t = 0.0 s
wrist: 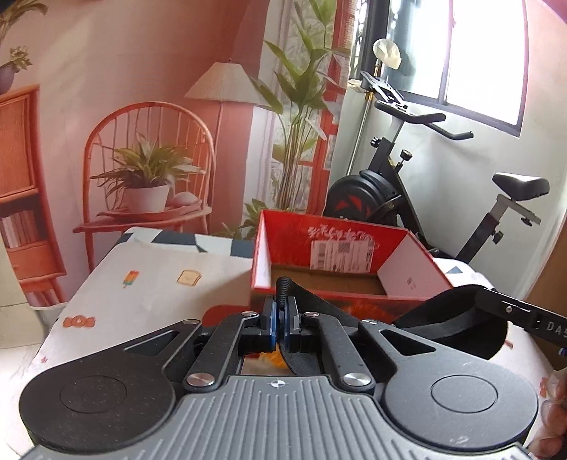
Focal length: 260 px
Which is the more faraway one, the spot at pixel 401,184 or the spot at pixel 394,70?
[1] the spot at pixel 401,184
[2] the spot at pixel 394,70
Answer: 2
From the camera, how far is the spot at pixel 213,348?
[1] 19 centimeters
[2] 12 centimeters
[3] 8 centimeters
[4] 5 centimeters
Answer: 3
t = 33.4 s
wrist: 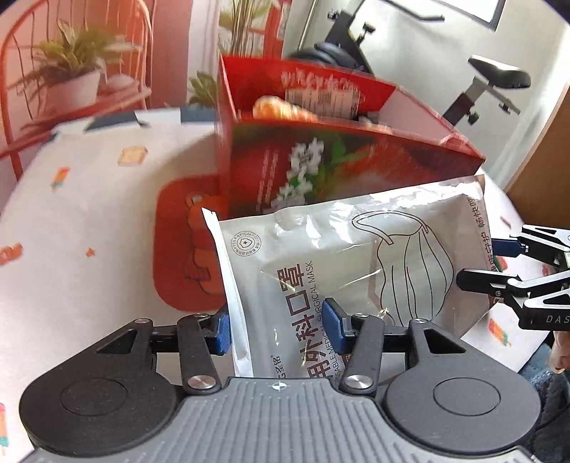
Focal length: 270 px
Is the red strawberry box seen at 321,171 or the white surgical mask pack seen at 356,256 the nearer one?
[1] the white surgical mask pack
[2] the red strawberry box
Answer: 1
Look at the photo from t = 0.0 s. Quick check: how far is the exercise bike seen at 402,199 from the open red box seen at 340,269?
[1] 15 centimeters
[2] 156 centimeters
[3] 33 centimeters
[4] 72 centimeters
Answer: 4
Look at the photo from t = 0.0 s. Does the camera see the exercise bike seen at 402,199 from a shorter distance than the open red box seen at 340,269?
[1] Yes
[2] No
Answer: 2
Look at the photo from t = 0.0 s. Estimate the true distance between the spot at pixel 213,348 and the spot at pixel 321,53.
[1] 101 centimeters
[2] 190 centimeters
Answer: 1
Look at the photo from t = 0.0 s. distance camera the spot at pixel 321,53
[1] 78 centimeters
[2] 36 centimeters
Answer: 1
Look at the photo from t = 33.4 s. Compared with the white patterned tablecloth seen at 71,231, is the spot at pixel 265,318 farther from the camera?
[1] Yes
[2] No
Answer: 2
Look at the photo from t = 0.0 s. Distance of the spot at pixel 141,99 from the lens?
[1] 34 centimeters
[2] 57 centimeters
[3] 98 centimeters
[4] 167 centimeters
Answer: 2
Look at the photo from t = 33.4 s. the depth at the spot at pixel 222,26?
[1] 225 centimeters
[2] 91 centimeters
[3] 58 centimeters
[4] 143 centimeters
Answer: 3
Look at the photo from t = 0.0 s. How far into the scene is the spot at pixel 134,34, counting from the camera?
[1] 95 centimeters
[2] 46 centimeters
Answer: 2
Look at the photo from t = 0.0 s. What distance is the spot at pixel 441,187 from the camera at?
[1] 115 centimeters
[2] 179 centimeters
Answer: 1
